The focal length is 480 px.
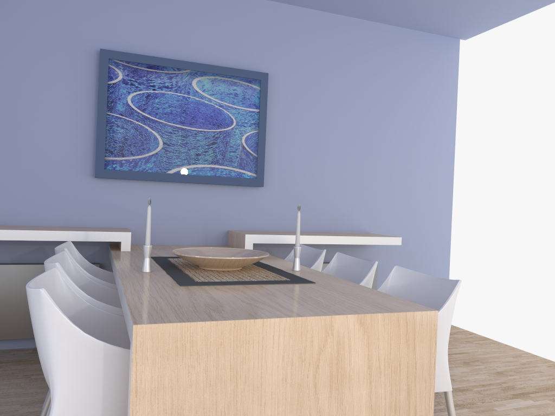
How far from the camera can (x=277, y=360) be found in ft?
4.72

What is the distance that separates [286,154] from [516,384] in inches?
90.5

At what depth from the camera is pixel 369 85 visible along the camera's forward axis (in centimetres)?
421

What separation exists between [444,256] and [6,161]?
12.2 ft

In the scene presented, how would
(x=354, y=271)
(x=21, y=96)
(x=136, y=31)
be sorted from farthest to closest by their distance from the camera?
(x=136, y=31) > (x=21, y=96) > (x=354, y=271)

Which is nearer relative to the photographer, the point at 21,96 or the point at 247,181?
the point at 21,96

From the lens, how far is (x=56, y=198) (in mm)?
3344

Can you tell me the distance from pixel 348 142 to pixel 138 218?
6.11 feet

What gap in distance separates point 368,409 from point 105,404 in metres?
0.81

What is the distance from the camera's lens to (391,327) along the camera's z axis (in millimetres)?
1577

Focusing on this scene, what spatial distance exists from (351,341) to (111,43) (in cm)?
288

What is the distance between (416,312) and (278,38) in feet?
9.53

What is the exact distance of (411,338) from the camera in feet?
5.27

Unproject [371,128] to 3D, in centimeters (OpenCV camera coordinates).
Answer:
(83, -70, 423)

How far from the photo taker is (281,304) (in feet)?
5.35

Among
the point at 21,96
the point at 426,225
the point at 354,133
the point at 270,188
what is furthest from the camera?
the point at 426,225

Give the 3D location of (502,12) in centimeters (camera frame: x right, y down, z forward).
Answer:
(183, -159, 391)

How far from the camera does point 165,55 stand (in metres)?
3.59

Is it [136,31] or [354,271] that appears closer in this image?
[354,271]

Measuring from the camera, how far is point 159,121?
3514 millimetres

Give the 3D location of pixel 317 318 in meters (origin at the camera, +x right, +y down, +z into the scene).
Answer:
(0.12, 0.34, 1.48)

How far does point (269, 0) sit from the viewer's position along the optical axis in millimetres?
3861

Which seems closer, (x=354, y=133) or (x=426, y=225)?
(x=354, y=133)
